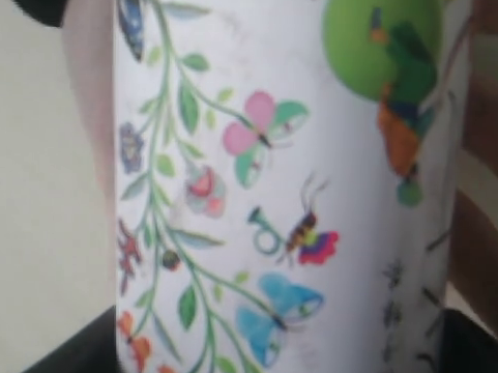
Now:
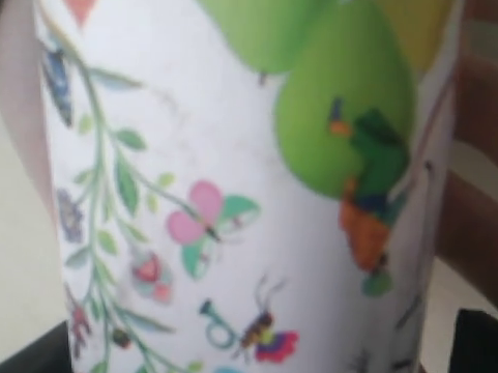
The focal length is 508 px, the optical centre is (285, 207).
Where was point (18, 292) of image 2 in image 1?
[38, 251]
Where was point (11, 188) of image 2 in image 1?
[48, 150]
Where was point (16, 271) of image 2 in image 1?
[39, 231]
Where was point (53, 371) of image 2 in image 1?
on the gripper
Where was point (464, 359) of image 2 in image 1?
on the gripper
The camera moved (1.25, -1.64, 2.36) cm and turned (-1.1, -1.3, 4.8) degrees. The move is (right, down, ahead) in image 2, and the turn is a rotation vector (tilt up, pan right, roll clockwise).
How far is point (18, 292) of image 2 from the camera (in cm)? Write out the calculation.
In image 1: (38, 251)
Lens distortion: small
Without the rotation = (38, 251) rotated by (1.1, 1.3, -4.8) degrees = (57, 261)
Disparity in x = 57 − 18 = 39 px
Pixels from centre = 57 − 285 = -228 px
Depth = (focal length × move right − pixels from centre × move ahead) / disparity = (508 × 1.25 − (-228) × 2.36) / 39 = (635 − (-538.08)) / 39 = 1173.08 / 39 = 30.1 cm
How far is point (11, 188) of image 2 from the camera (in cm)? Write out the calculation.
In image 1: (48, 150)
Lens distortion: small
Without the rotation = (48, 150) rotated by (1.1, 1.3, -4.8) degrees = (57, 160)
Disparity in x = 57 − 11 = 46 px
Pixels from centre = 57 − 285 = -228 px
Depth = (focal length × move right − pixels from centre × move ahead) / disparity = (508 × 1.25 − (-228) × 2.36) / 46 = (635 − (-538.08)) / 46 = 1173.08 / 46 = 25.5 cm
